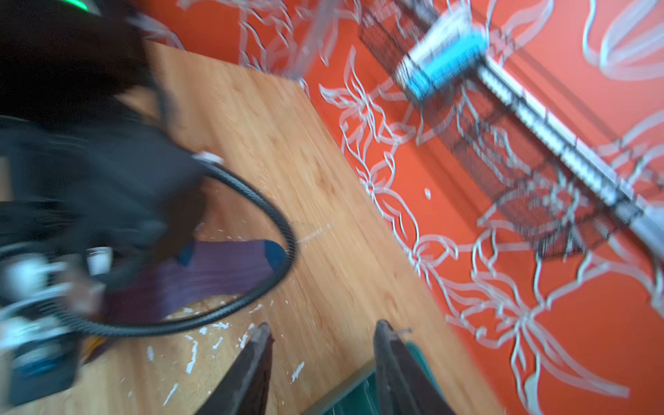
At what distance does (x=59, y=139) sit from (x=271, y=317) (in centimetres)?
31.1

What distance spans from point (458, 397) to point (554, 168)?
18.01 inches

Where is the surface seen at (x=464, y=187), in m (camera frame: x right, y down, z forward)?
(0.334, -0.030, 0.556)

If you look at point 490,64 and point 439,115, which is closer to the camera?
point 490,64

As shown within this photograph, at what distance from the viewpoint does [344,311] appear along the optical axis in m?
0.43

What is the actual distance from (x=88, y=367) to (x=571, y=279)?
74.2 cm

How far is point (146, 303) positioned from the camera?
0.28m

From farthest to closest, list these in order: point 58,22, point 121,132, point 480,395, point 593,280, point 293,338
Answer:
point 480,395 > point 593,280 > point 293,338 > point 121,132 > point 58,22

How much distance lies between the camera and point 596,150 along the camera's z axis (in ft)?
1.30

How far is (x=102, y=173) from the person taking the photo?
131 millimetres

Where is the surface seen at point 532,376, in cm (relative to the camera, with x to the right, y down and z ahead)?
(45.1, 35.6, 50.4)

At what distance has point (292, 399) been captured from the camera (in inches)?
12.31

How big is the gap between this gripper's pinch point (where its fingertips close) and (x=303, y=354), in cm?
30.8

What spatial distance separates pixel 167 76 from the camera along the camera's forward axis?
515mm

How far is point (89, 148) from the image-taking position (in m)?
0.13

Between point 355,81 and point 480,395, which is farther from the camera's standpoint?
point 355,81

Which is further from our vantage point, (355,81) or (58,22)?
(355,81)

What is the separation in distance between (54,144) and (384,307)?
0.51 meters

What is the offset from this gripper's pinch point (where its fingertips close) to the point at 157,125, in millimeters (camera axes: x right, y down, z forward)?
(-110, -97, 59)

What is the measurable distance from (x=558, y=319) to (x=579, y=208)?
21.4cm

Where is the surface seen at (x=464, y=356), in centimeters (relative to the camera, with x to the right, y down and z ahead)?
(32.7, 33.9, 54.2)

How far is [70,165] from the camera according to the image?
0.13 metres

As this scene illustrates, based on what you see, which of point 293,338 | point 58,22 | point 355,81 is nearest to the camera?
point 58,22

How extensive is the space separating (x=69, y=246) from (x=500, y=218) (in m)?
0.67

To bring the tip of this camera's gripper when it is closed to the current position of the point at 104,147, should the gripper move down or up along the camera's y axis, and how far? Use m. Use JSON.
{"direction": "up", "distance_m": 0.078}

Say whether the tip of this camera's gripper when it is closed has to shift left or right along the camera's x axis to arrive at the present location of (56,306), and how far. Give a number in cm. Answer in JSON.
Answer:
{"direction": "left", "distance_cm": 16.7}

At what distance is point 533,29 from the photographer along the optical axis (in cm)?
43.2
